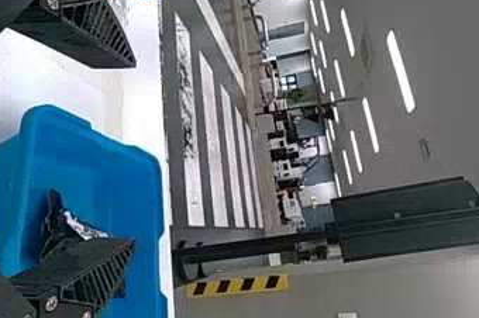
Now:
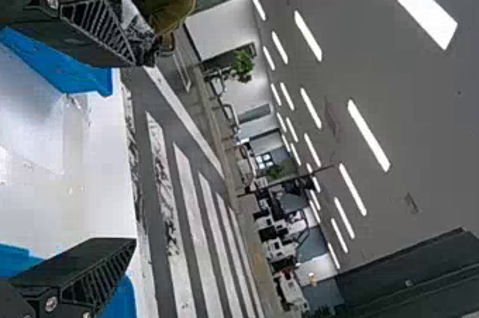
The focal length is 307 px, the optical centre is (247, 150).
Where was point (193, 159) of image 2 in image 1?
[217, 71]
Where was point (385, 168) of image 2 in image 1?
[409, 108]
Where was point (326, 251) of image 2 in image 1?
[331, 179]
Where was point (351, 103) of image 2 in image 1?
[391, 34]
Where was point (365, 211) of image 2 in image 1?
[378, 149]
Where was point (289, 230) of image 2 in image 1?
[300, 154]
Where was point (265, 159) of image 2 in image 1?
[289, 81]
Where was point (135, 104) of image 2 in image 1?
[165, 4]
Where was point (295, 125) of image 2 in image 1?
[326, 50]
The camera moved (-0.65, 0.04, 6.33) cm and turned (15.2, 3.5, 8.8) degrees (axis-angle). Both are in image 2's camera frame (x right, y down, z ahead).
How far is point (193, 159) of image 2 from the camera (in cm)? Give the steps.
In image 1: (217, 71)
Lens distortion: small
Without the rotation = (217, 71) rotated by (-15.2, -3.5, -8.8) degrees = (194, 160)
Parallax in x = 194 - 193 = 1 px, too small to triangulate
Depth ≈ 494.1 cm
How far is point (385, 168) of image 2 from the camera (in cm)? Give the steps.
In image 1: (409, 108)
Lens distortion: small
Without the rotation = (409, 108) rotated by (-15.2, -3.5, -8.8) degrees = (382, 168)
Parallax in x = 382 - 385 = -3 px, too small to triangulate
Depth ≈ 446.4 cm
